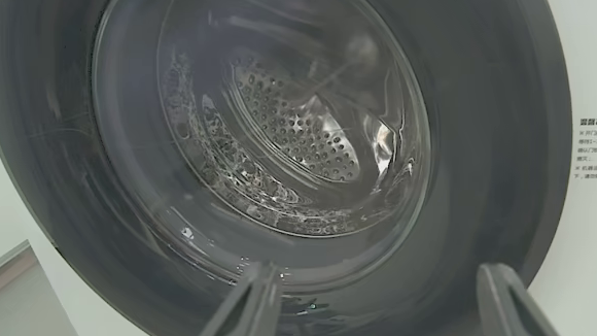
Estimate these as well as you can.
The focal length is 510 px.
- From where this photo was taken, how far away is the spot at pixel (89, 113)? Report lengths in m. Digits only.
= 0.459
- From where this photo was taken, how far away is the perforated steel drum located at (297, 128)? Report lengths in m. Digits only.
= 0.424
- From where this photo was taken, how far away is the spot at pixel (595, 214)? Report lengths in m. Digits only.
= 0.346
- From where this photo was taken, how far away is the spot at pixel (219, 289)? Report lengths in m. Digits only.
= 0.486
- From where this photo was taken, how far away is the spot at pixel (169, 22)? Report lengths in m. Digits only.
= 0.419
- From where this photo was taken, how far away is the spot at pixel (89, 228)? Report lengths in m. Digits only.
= 0.484
